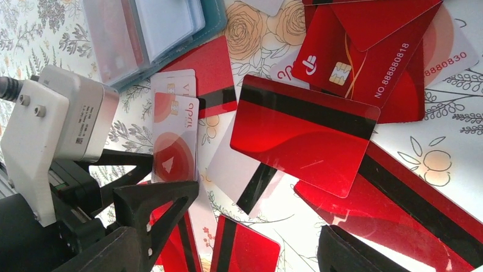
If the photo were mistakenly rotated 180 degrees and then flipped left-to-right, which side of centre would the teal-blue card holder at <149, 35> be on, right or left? left
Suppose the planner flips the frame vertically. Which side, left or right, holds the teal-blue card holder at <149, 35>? left
